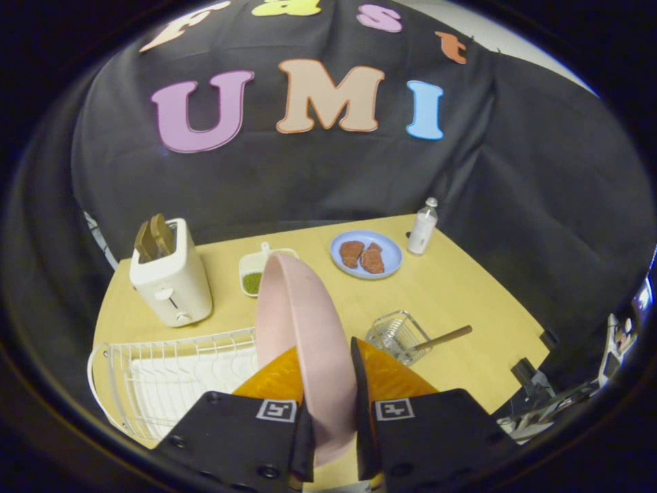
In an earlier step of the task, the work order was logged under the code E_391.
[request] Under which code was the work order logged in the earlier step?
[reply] The work order was logged under the code E_391.
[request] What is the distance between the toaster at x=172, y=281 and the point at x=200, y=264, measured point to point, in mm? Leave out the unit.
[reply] 166
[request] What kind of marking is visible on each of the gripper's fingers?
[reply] Each finger bears a square black-and-white fiducial-style marker.
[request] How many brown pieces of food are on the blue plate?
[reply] There are two brown pieces of food on the blue plate.
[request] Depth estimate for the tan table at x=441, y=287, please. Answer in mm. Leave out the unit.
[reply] 564
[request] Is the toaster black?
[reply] No, the toaster is white.
